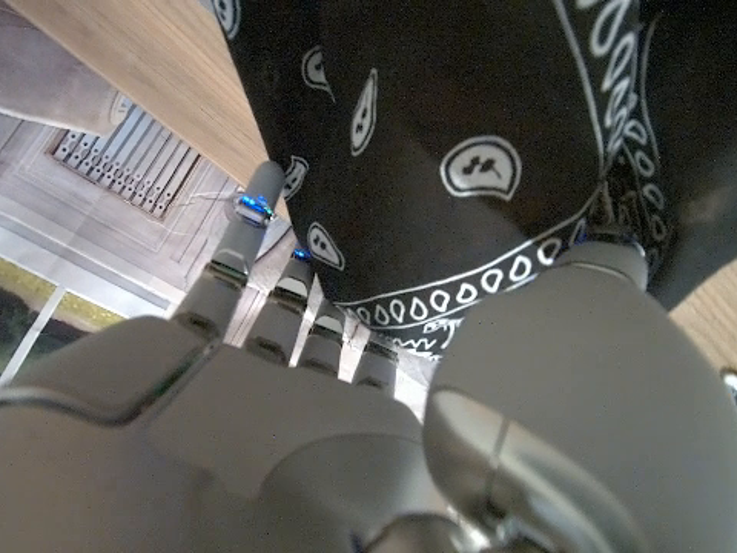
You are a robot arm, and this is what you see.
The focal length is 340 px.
> Which is the closer of the two, pixel (146, 251) or pixel (722, 334)? Answer in JSON.
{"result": "pixel (722, 334)"}
> From the camera's point of view, is pixel (74, 195) more than 24 in away? Answer in JSON.
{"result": false}
> Estimate the real-world distance between pixel (722, 334) and pixel (278, 249). Report lengths in inches. Answer in JSON.
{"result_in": 18.5}
> How far is pixel (278, 249) from where the picture was taken? Report lengths in inches. Answer in JSON.
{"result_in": 20.1}
